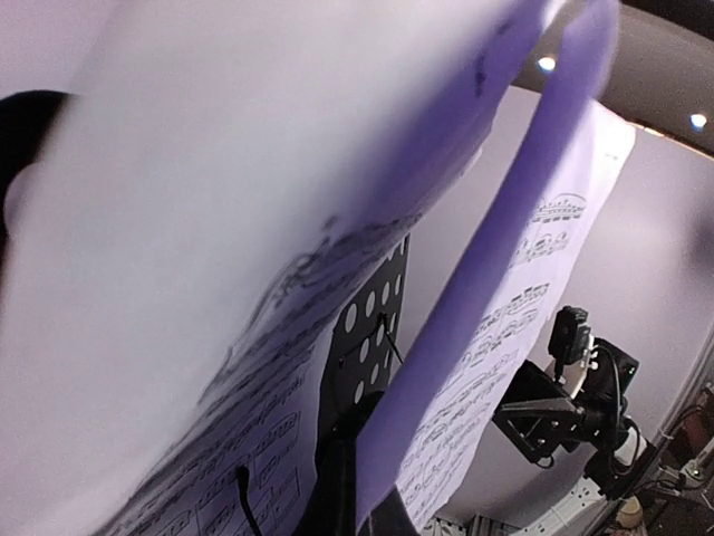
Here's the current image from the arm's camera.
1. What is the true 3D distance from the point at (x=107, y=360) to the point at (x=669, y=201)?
0.818 meters
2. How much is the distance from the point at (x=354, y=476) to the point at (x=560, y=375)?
0.334 meters
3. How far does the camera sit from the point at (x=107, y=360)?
0.082 meters
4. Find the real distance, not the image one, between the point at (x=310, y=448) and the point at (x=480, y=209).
0.574 meters
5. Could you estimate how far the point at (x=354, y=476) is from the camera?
0.074 meters
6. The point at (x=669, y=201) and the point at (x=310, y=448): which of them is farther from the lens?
The point at (x=669, y=201)
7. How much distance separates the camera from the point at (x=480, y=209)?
0.687 meters
